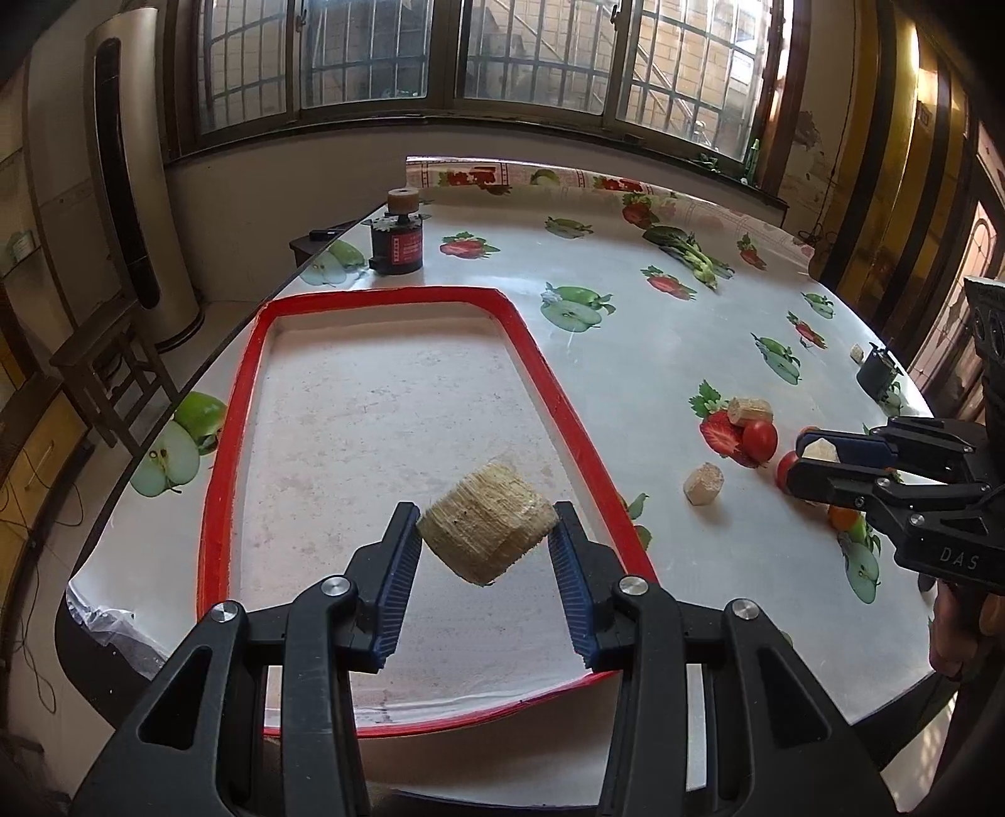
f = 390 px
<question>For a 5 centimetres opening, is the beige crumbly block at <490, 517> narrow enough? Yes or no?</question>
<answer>yes</answer>
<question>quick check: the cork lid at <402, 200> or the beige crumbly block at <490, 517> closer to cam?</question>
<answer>the beige crumbly block</answer>
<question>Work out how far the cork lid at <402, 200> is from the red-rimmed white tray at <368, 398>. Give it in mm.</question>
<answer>approximately 227 millimetres</answer>
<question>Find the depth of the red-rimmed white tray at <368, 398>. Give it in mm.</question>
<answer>approximately 255 millimetres</answer>
